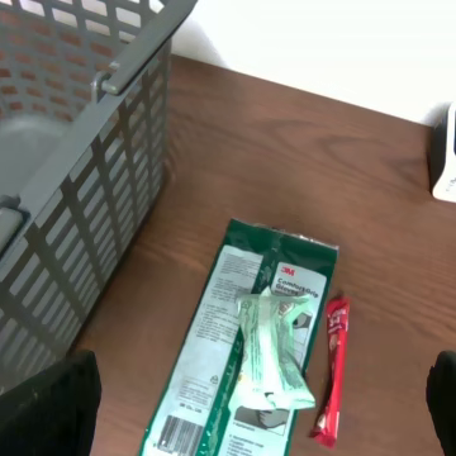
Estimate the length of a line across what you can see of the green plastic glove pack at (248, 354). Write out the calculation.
Real size ≈ 12.9 cm
Opposite edges: (187, 330), (302, 376)
Size in the image = √((302 − 187)² + (376 − 330)²) = 124 px
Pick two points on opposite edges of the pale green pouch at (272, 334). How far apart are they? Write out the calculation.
Real size ≈ 11.2 cm
Opposite edges: (272, 294), (272, 409)
Size in the image = 409 − 294 = 115 px
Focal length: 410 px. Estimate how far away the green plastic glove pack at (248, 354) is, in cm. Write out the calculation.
Depth = focal length × real size ÷ size in the image = 410 × 12.9 ÷ 124 = 42.7 cm
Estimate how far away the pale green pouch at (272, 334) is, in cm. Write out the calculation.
Depth = focal length × real size ÷ size in the image = 410 × 11.2 ÷ 115 = 39.9 cm
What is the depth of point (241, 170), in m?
0.57
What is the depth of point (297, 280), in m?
0.48
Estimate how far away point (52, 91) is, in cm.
49.3
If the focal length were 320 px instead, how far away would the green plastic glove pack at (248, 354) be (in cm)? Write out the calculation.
Depth = focal length × real size ÷ size in the image = 320 × 12.9 ÷ 124 = 33.3 cm
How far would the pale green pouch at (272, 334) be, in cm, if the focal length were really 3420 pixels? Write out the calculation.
Depth = focal length × real size ÷ size in the image = 3420 × 11.2 ÷ 115 = 333.1 cm
